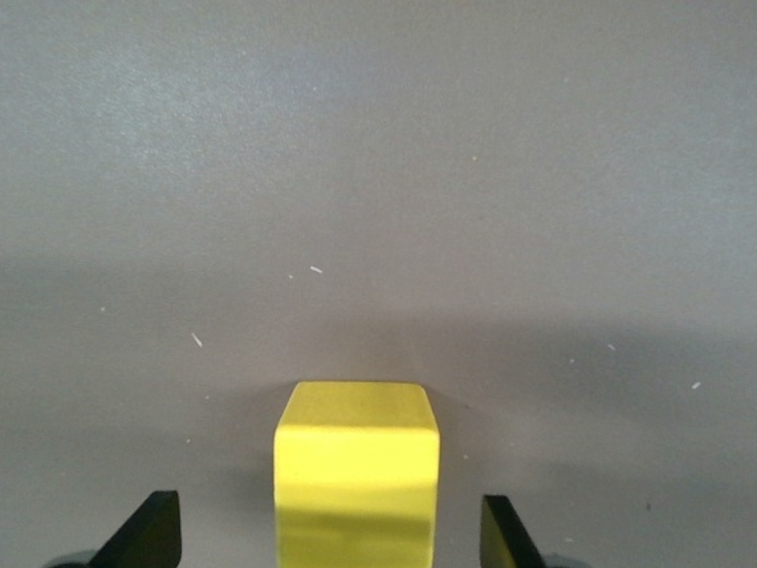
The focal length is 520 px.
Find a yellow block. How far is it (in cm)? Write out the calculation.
Position in the image: (355, 443)
Endpoints: (275, 479), (436, 479)
Size in pixels = 436 - 275 = 161 px
Real size: about 4.9 cm
Depth = focal length * real size / size in pixels = 520 * 4.9 / 161 = 15.8 cm
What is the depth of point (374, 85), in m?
0.178
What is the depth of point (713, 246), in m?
0.185
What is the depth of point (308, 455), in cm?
15.6
